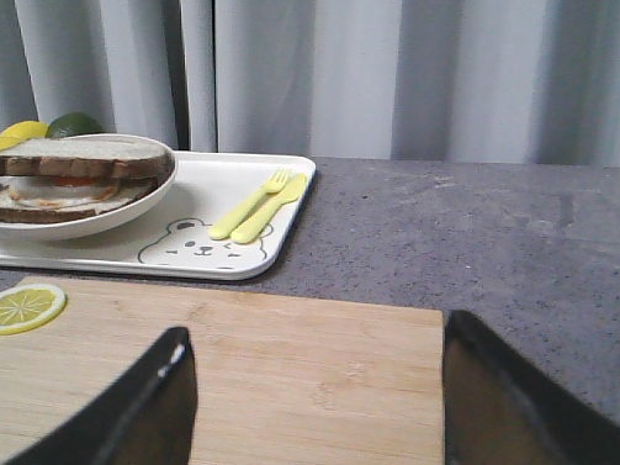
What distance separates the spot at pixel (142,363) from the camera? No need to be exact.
98 mm
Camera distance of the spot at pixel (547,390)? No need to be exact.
85 mm
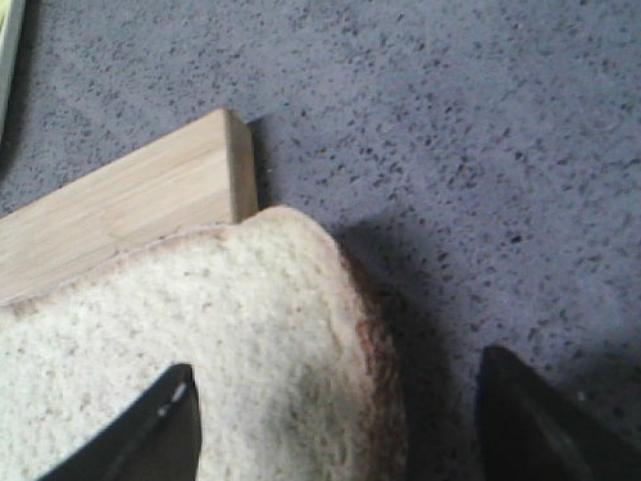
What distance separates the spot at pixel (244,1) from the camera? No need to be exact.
284 mm
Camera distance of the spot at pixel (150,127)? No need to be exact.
275 mm
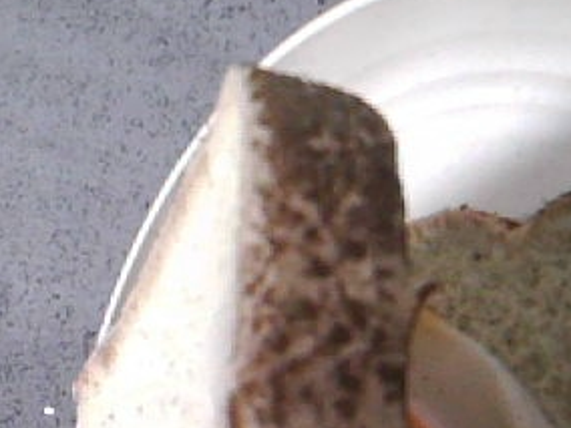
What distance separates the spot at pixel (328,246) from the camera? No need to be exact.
92 mm
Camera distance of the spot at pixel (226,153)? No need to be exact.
96 mm
